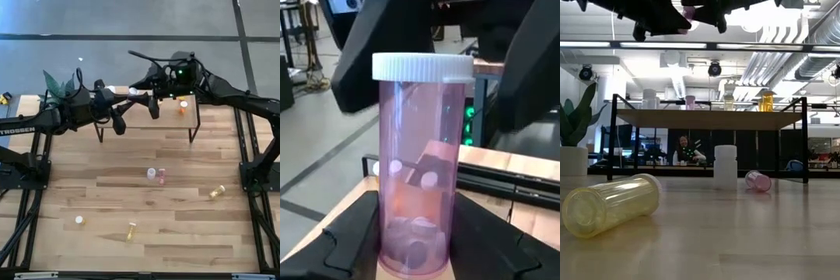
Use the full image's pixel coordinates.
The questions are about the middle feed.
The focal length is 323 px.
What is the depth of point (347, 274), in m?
0.06
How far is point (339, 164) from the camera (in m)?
2.40
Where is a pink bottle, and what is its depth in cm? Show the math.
Position in the image: (416, 159)
Endpoints: (423, 54), (423, 279)
Apparent size = 279 - 54 = 225 px
Real size ≈ 6.3 cm
Depth = focal length × real size / apparent size = 323 × 6.3 / 225 = 9.0 cm
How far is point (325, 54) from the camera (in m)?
5.12
